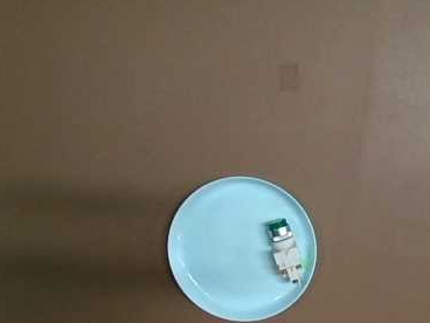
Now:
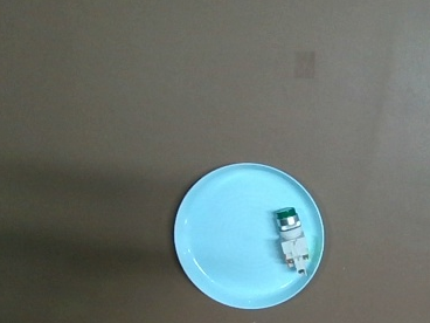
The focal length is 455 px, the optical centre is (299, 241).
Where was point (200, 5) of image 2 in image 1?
[183, 24]
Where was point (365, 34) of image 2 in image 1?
[346, 44]
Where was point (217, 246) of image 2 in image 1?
[211, 260]
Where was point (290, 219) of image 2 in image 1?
[281, 230]
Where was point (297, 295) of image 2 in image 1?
[292, 305]
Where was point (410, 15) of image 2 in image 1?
[390, 23]
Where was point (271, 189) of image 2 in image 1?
[261, 200]
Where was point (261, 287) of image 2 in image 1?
[256, 299]
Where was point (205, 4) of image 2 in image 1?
[187, 22]
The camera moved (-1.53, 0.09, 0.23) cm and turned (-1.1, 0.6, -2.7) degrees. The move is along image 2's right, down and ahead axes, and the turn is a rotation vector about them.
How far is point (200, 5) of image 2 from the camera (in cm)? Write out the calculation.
In image 1: (183, 24)
Lens distortion: small
Without the rotation = (183, 24) rotated by (1.1, -0.6, 2.7) degrees = (187, 7)
Parallax in x = 187 - 200 = -13 px
Pixels from centre = 187 - 299 = -112 px
Depth = (focal length · move right - pixels from centre · move ahead) / parallax = (455 · (-1.53) - (-112) · 0.23) / (-13) = (-696.15 - (-25.76)) / (-13) = -670.39 / (-13) = 51.6 cm
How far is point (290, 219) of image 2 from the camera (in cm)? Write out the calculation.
In image 1: (281, 230)
Lens distortion: small
Without the rotation = (281, 230) rotated by (1.1, -0.6, 2.7) degrees = (277, 220)
Parallax in x = 277 - 290 = -13 px
Pixels from centre = 277 - 299 = -22 px
Depth = (focal length · move right - pixels from centre · move ahead) / parallax = (455 · (-1.53) - (-22) · 0.23) / (-13) = (-696.15 - (-5.06)) / (-13) = -691.09 / (-13) = 53.2 cm
